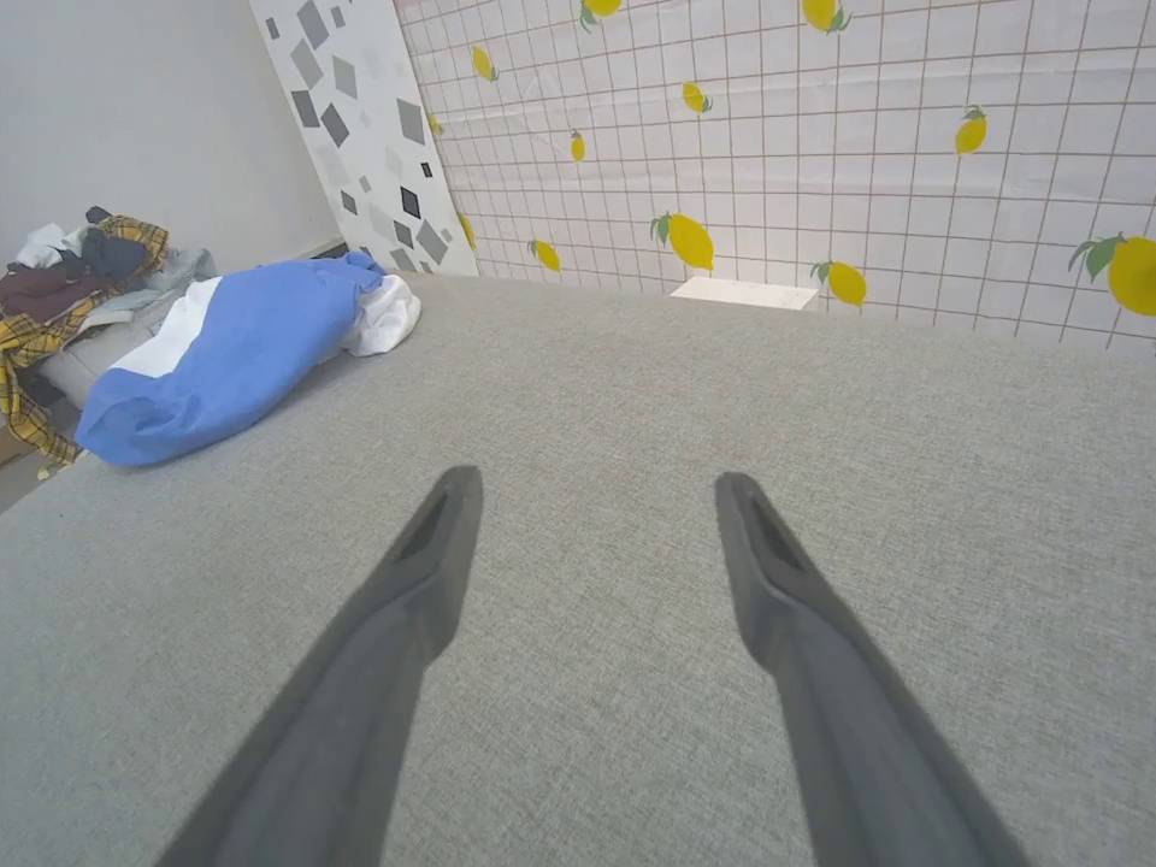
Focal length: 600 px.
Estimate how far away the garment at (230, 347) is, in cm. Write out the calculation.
Actual size ≈ 21.6 cm
Opposite edges: (107, 461), (327, 259)
Size in the image = √((327 - 107)² + (461 - 259)²) = 299 px
Distance from the camera = focal length · actual size / size in the image = 600 · 21.6 / 299 = 43.3 cm
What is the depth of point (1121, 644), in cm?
17.4
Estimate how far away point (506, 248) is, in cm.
127.7
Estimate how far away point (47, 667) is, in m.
0.281
